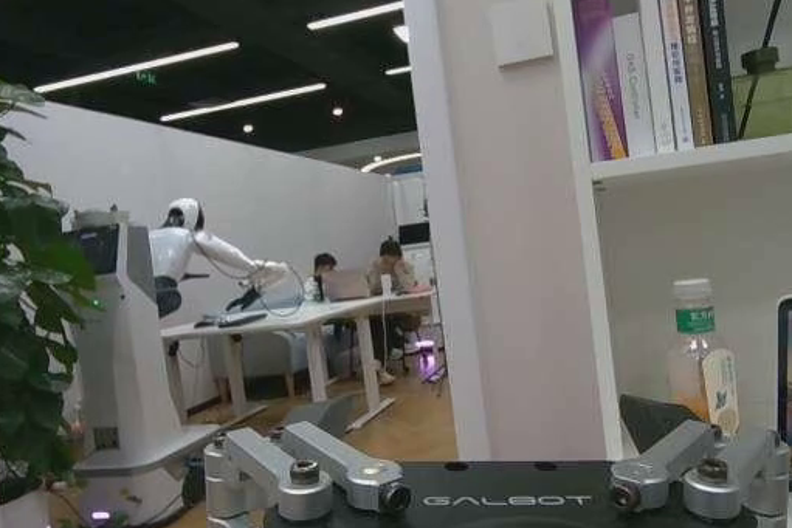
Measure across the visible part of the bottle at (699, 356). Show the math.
Actual span ~ 6.8 cm
Opposite edges: (667, 359), (732, 355)
Span in pixels = sqrt((732 - 667)**2 + (359 - 355)**2) = 65 px
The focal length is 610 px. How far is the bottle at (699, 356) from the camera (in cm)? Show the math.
Depth = focal length * actual span / span in pixels = 610 * 6.8 / 65 = 63.8 cm
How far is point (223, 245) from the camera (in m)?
3.026
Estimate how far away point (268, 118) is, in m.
7.102
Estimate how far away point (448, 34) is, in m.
0.956
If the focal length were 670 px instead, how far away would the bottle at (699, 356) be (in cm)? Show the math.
Depth = focal length * actual span / span in pixels = 670 * 6.8 / 65 = 70.1 cm
